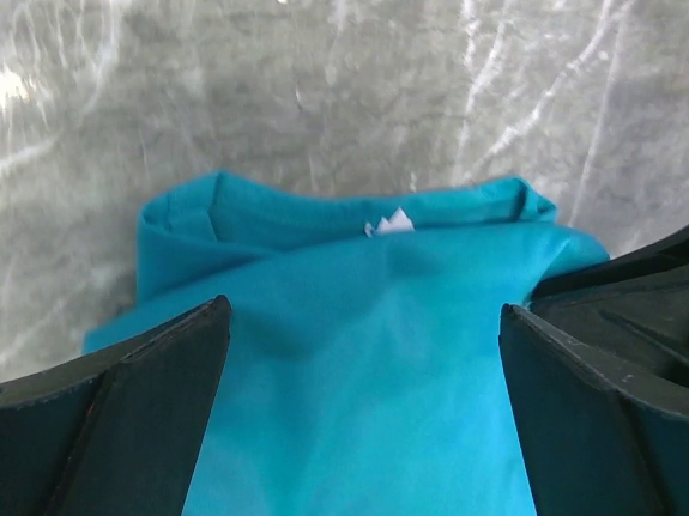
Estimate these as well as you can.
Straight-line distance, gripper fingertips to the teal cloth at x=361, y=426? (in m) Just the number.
0.085
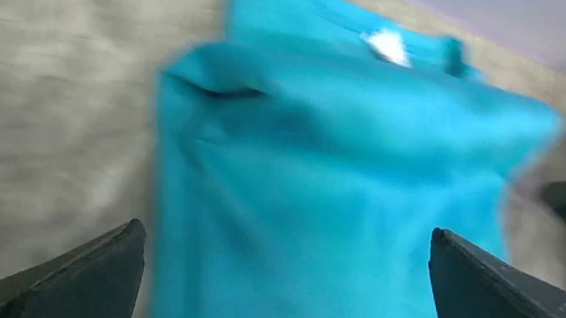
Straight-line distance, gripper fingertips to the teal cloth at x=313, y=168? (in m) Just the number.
0.078
